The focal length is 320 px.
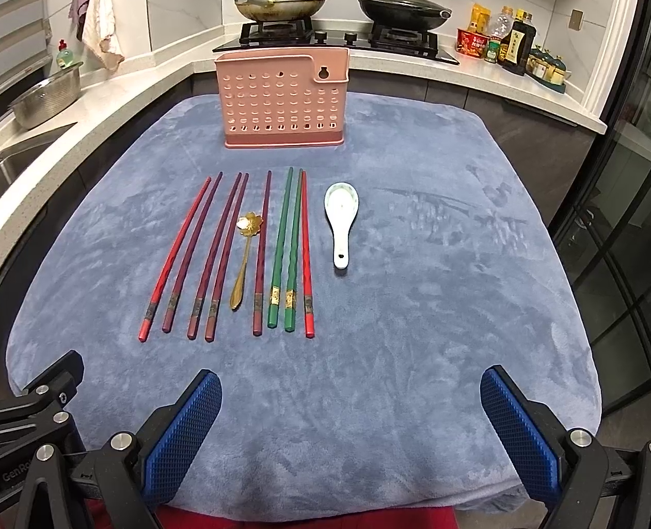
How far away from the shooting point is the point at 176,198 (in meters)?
0.388

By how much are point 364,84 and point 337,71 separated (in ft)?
1.399

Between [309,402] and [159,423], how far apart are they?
0.549 ft

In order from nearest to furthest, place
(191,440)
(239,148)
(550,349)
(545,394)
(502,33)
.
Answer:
(191,440)
(545,394)
(550,349)
(239,148)
(502,33)

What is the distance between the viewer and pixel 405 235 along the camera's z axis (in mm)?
344

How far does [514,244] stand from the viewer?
0.342 metres

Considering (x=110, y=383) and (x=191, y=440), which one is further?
(x=110, y=383)

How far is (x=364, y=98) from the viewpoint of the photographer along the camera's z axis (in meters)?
0.610

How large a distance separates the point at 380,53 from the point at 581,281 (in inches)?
42.51

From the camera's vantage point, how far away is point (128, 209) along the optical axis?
0.379m

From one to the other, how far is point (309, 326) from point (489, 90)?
858 mm

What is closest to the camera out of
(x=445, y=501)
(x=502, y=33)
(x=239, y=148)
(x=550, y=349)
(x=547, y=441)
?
(x=547, y=441)

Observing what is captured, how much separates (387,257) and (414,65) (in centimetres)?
68.1

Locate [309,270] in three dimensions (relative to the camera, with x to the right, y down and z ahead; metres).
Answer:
(-0.015, 0.005, 0.306)

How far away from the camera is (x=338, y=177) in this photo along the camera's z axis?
1.349 ft

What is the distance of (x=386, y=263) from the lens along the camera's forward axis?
0.317 metres

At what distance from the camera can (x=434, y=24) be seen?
795 mm

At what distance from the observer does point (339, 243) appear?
31.6 centimetres

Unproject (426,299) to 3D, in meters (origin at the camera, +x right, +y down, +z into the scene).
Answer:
(0.094, 0.032, 0.289)

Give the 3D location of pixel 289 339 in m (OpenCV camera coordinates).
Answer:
(-0.030, 0.062, 0.263)

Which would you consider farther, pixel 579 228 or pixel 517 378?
pixel 579 228

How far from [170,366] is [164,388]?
0.021m

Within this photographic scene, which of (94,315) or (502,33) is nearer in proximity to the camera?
(94,315)
